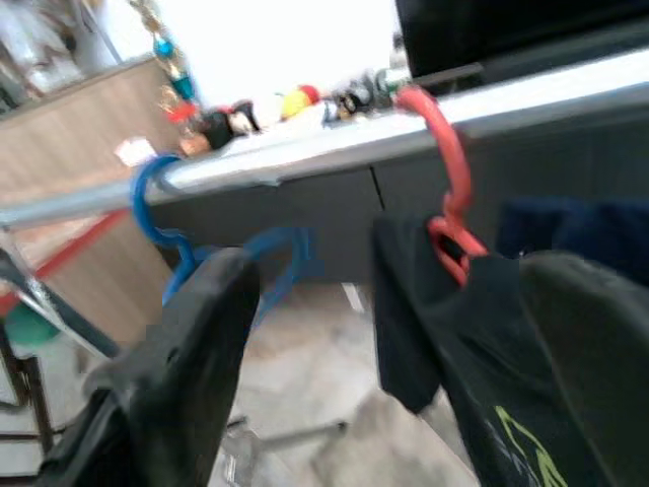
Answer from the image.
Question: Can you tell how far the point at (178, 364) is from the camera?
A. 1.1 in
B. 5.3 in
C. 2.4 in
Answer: C.

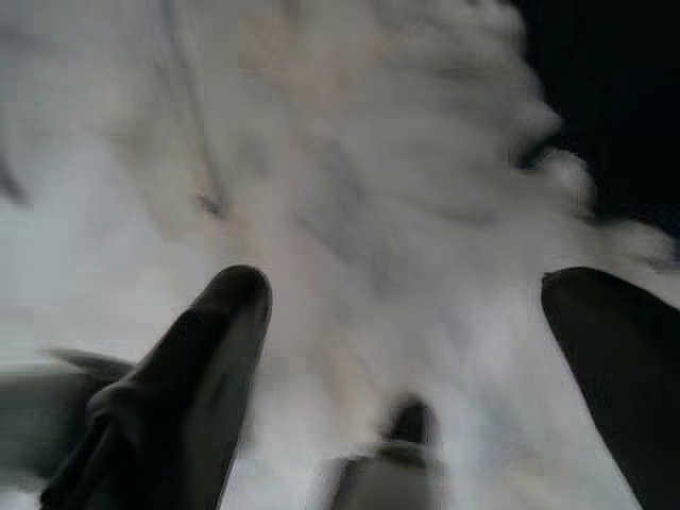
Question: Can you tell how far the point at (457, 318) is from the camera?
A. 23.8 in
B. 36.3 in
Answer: A.

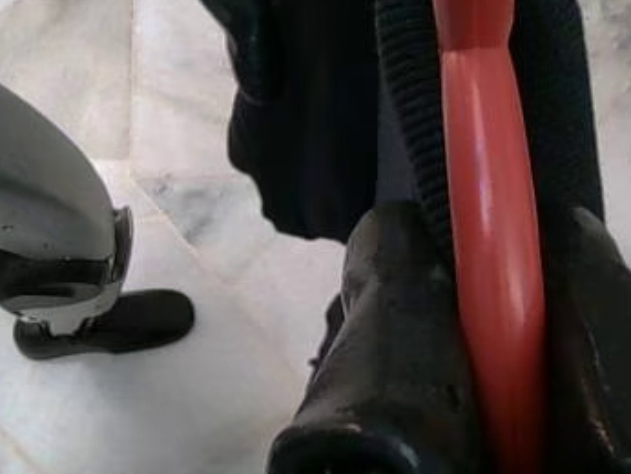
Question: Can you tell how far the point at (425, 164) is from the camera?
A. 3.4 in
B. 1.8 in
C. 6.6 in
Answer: A.

